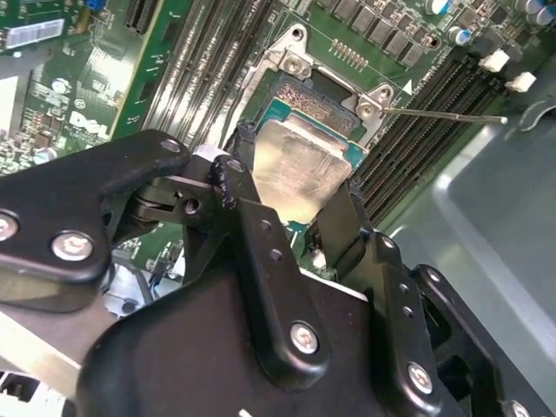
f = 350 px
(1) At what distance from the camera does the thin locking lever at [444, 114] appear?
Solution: around 0.177 meters
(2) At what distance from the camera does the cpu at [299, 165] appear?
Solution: around 0.142 meters
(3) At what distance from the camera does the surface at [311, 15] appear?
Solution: around 0.161 meters
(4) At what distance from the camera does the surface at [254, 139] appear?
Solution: around 0.139 meters
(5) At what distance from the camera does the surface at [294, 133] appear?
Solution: around 0.135 meters
